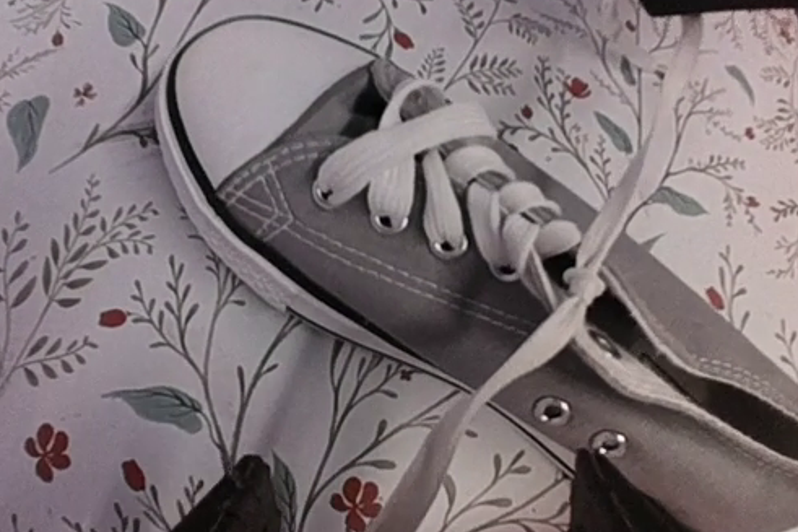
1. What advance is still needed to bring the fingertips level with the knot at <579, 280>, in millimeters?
~34 mm.
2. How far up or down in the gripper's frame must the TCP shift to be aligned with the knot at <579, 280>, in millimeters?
23 mm up.
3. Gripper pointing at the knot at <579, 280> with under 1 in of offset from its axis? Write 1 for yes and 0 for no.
0
